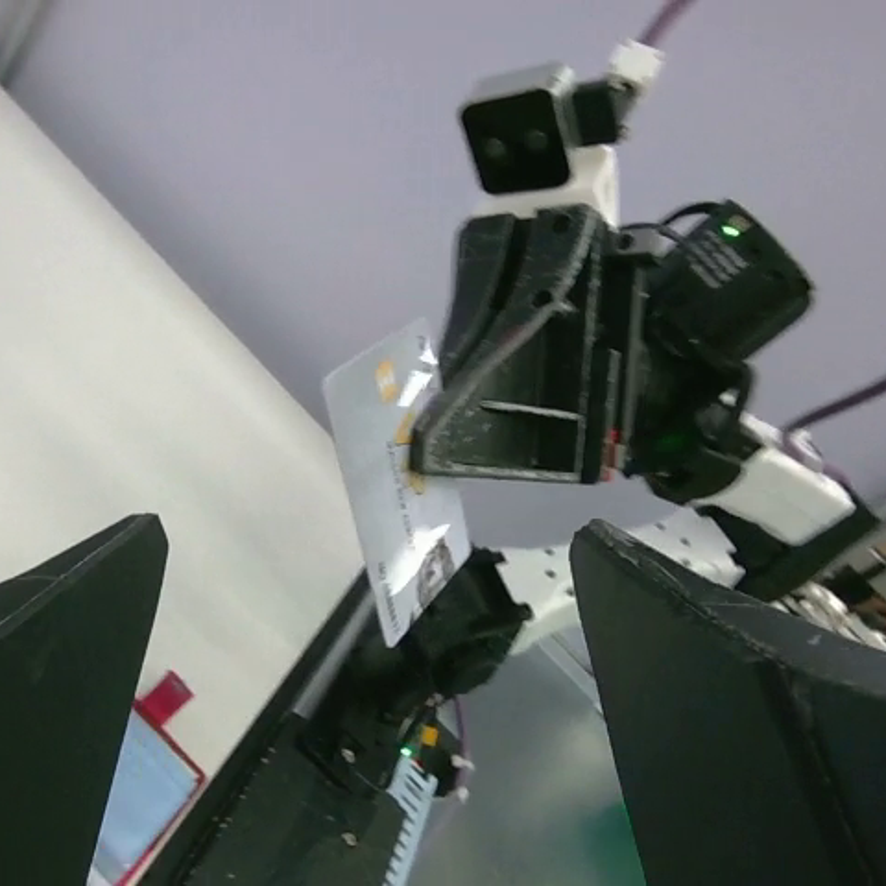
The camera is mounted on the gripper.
Query: The grey credit card @ 408,515 sideways from the fingers: how far (inches)?
Result: right: 0.5
Query: find the forward offset of the grey credit card @ 408,515 from the fingertips along the approach axis
Use inches. Number only.
Result: 1.5
